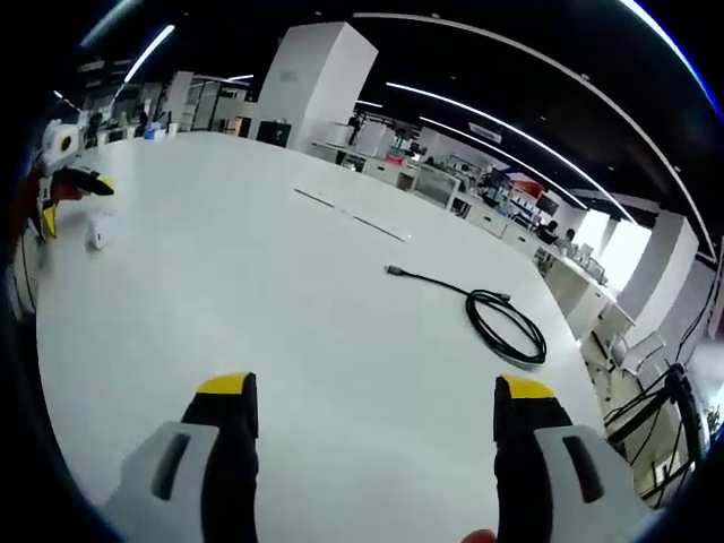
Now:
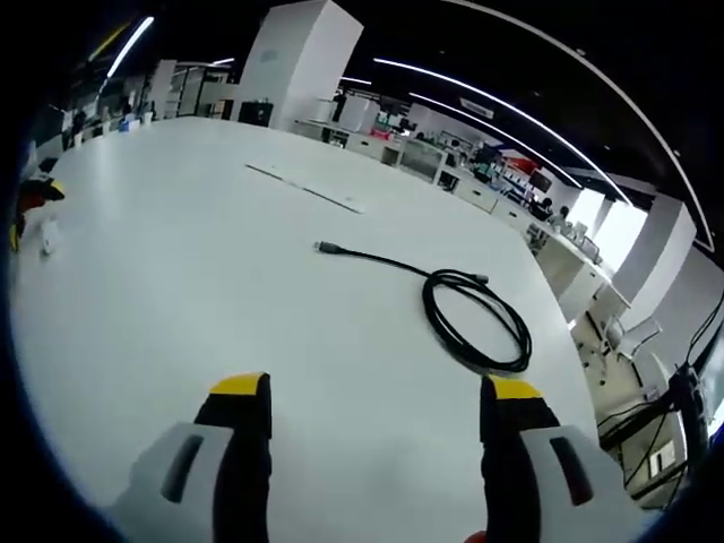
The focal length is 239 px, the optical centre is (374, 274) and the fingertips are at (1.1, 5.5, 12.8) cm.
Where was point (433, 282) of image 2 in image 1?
[474, 299]
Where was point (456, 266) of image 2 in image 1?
[485, 287]
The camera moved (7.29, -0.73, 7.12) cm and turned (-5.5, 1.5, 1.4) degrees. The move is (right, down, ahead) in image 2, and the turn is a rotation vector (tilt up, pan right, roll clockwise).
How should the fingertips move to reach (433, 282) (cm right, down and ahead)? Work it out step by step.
Match in image 1: (474, 299)
Lens distortion: too large to triangulate
Estimated depth ≈ 27.4 cm
Right of the camera = (x - centre x) * depth / focal length = (433 - 374) * 27.4 / 239 = 6.8 cm
Down from the camera = (y - centre y) * depth / focal length = (282 - 274) * 27.4 / 239 = 0.9 cm
Offset = (right, down, depth) - fingertips = (6.8, 0.9, 27.4) - (1.1, 5.5, 12.8) = (5.7, -4.6, 14.6) cm
Between the fingers? no
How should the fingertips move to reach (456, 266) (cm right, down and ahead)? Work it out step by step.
Match in image 1: (485, 287)
Lens distortion: too large to triangulate
Estimated depth ≈ 35.5 cm
Right of the camera ≈ 12.7 cm
Down from the camera ≈ -1.3 cm
Offset = (right, down, depth) - fingertips = (12.7, -1.3, 35.5) - (1.1, 5.5, 12.8) = (11.6, -6.8, 22.7) cm
Between the fingers? no
